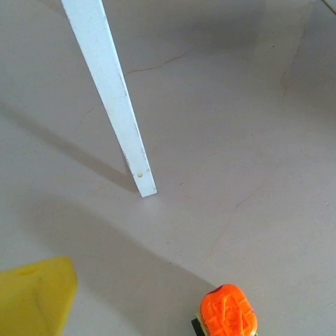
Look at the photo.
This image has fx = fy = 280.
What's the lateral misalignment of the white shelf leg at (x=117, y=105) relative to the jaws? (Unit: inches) Close to 1.6 inches left.
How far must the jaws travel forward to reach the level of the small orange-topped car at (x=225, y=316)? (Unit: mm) About 22 millimeters, forward only.
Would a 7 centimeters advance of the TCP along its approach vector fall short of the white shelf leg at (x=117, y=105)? No.
